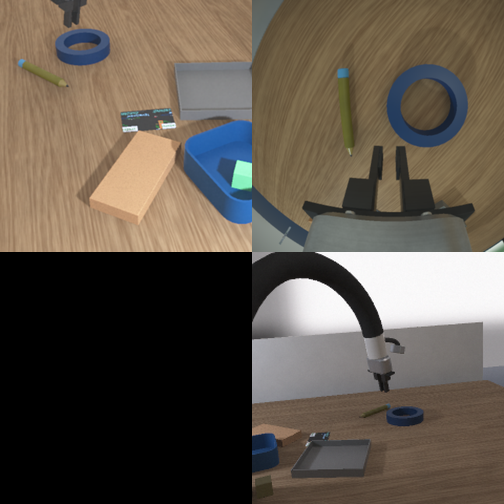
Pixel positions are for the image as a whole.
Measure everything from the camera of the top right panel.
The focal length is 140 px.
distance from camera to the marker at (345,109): 18.6cm
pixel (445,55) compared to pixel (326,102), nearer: Pixel (445,55)
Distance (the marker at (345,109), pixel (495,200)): 41.1cm
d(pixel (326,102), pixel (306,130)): 6.8cm
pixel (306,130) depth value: 22.3cm
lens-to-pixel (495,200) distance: 22.0cm
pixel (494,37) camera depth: 13.2cm
